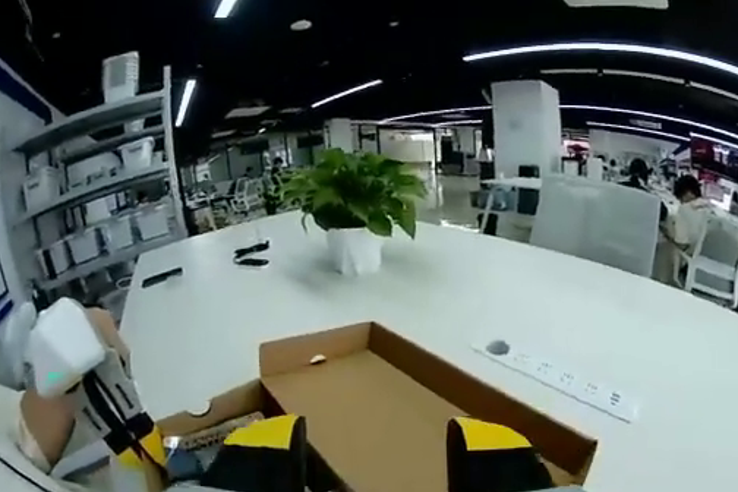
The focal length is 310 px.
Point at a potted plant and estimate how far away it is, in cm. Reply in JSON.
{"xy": [359, 195], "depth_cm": 69.3}
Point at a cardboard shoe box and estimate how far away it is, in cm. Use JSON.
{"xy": [375, 399], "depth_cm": 30.1}
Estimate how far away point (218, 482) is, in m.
0.060
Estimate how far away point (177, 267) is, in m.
1.036
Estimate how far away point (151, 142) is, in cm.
175.5
